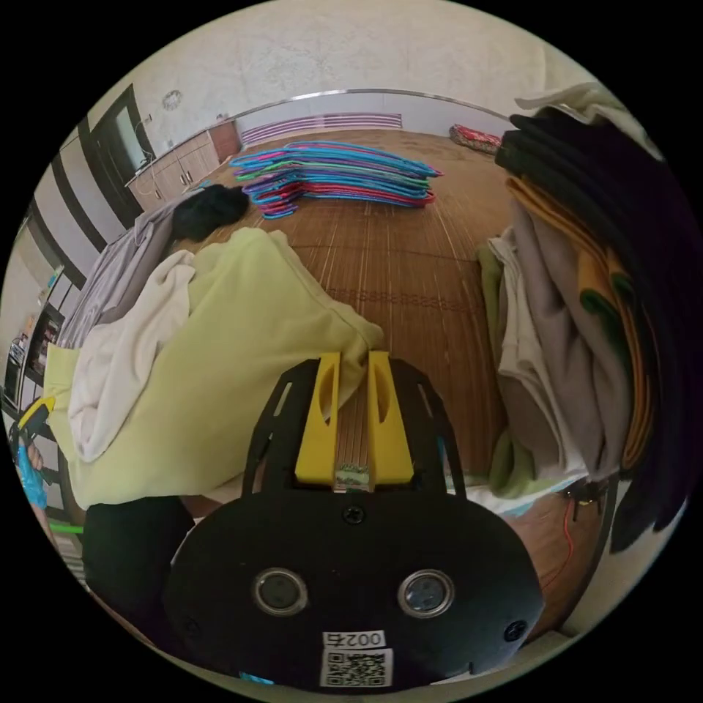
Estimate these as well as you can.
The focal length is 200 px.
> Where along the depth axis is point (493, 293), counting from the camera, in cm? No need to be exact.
23
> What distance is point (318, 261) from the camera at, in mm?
297
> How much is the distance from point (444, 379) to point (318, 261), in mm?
246
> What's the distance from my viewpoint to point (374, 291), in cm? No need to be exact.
27
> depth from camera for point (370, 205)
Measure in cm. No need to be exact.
38
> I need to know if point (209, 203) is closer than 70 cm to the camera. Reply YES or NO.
YES.
